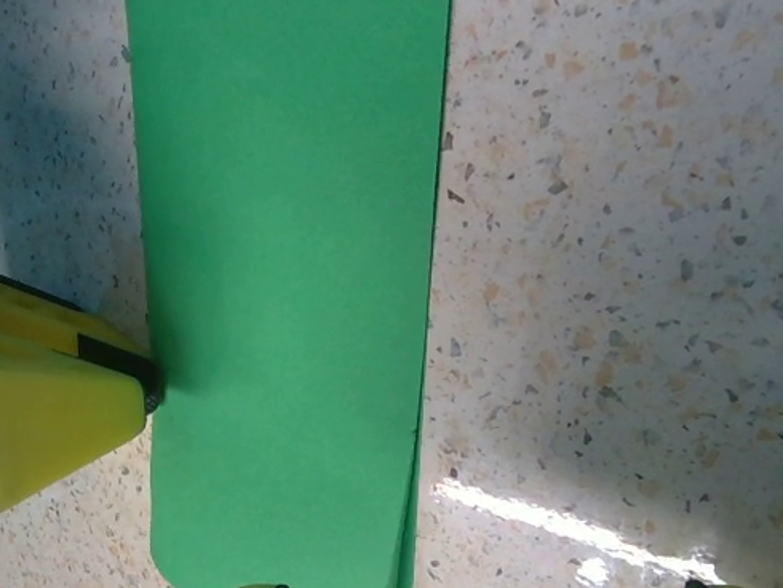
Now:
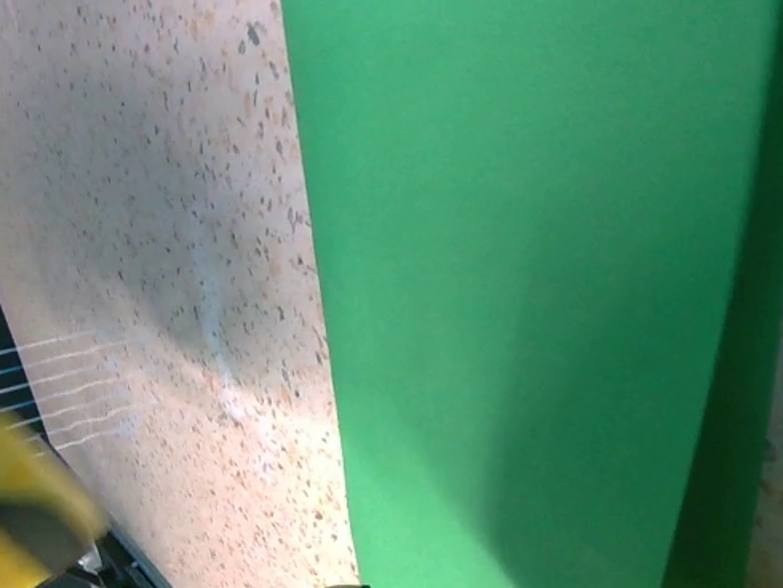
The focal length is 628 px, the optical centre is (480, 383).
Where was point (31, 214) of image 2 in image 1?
out of view
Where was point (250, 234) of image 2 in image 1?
[95, 212]
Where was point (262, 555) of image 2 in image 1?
[53, 531]
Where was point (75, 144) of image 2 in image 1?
out of view
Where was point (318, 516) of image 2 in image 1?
[124, 472]
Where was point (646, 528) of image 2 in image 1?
[387, 413]
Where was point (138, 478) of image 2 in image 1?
out of view
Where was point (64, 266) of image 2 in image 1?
out of view
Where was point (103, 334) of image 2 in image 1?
out of view
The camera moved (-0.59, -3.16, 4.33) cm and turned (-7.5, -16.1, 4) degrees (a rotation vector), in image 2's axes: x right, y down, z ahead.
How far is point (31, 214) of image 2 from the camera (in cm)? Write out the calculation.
Same point in image 1: out of view, so can't triangulate
Estimated depth ~ 33.1 cm
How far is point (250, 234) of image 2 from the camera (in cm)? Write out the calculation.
Same point in image 1: (95, 212)
Lens distortion: small
Corrected for the turn = (95, 212) rotated by (7.5, 16.1, -4) degrees = (285, 166)
Shift in y = 166 - 234 = -68 px
Pixels from centre = 166 - 383 = -217 px
Depth = (focal length * move down - pixels from centre * move ahead) / shift = (628 * (-3.16) - (-217) * 4.33) / (-68) = (-1984.48 - (-939.61)) / (-68) = -1044.87 / (-68) = 15.4 cm
